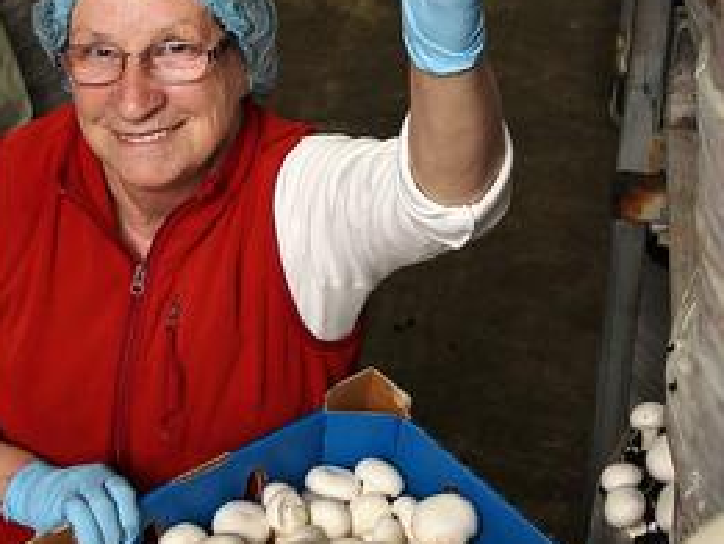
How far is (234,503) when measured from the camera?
1.70 metres

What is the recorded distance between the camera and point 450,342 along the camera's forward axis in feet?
11.1

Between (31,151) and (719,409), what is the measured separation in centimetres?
96

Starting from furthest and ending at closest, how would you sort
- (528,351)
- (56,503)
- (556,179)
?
(556,179)
(528,351)
(56,503)

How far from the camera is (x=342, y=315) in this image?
6.05ft

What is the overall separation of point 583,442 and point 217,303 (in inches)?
59.5

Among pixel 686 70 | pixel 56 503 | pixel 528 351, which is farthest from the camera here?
pixel 528 351

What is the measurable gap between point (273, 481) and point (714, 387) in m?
0.73

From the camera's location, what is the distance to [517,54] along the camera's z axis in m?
4.59

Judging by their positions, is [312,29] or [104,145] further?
[312,29]

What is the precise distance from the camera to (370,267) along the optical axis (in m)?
1.76

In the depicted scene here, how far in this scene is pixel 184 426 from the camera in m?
1.85

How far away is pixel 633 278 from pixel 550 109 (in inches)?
87.7

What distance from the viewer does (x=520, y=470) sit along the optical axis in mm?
3060

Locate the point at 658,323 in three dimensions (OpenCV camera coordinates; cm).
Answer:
(44, 8, 237)

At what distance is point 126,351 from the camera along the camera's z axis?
180 centimetres

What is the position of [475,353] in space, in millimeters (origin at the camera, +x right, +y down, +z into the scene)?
(242, 174, 3365)

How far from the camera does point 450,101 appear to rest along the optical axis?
149 cm

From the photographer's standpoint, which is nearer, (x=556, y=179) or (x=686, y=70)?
(x=686, y=70)

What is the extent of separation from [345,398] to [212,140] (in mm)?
334

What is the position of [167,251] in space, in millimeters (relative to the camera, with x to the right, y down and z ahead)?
(-223, -24, 1761)

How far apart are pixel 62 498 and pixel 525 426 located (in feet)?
5.39

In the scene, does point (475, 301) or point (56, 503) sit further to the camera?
point (475, 301)
